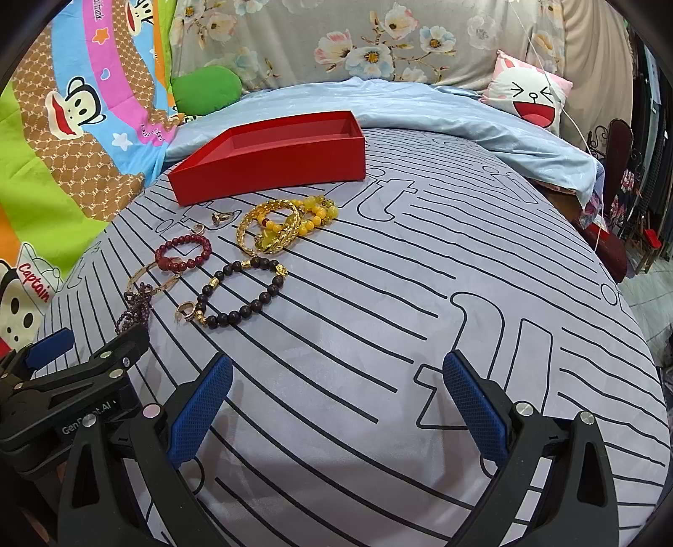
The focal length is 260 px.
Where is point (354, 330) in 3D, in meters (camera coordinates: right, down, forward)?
(0.010, 0.027, 0.149)

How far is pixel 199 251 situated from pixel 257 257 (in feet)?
0.239

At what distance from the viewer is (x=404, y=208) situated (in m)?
0.233

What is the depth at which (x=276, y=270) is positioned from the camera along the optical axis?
18.1cm

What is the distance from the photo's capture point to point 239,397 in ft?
0.399

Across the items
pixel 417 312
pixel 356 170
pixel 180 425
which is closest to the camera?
pixel 180 425

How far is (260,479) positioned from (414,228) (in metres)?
0.209

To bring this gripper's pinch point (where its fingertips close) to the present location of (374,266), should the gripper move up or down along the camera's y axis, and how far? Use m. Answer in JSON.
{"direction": "up", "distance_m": 0.049}

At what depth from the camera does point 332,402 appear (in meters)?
0.118

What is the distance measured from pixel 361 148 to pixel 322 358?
0.710 feet

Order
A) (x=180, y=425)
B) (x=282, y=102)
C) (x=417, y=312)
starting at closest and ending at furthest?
1. (x=180, y=425)
2. (x=417, y=312)
3. (x=282, y=102)

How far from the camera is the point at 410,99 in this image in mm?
637

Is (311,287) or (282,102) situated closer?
(311,287)

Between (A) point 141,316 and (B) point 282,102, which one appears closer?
(A) point 141,316

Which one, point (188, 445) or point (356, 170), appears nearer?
point (188, 445)

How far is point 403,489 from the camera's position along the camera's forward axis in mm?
85

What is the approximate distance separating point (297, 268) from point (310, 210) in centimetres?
7.0

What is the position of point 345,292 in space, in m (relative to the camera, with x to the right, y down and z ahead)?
(0.005, 0.006, 0.170)

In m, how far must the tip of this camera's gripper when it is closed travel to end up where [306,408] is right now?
0.032

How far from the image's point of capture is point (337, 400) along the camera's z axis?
11.9 cm

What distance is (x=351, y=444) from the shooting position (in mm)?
103

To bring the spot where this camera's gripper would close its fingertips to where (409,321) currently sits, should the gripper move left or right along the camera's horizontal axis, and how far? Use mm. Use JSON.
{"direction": "right", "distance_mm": 41}

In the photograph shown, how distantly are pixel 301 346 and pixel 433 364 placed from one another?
0.240 ft

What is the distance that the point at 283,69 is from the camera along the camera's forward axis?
35.01 inches

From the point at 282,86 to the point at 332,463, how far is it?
136.3 centimetres

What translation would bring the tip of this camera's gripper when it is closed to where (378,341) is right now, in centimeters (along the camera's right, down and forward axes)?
(2.1, -0.4, 1.3)

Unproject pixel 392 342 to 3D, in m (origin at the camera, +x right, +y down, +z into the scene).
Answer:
(0.030, 0.033, 0.141)
